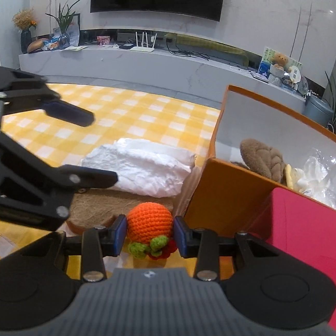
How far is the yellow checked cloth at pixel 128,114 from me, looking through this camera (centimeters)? About 37.8 centimeters from the camera.
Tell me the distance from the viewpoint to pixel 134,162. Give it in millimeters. It's 195 millimeters away.
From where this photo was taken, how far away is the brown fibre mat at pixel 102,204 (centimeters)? 18.4 centimeters, roughly.
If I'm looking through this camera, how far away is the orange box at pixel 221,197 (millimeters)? 158 millimeters, roughly.
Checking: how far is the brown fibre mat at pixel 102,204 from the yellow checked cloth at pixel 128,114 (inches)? My estimate is 9.6 inches.
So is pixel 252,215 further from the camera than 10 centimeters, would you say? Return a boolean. true
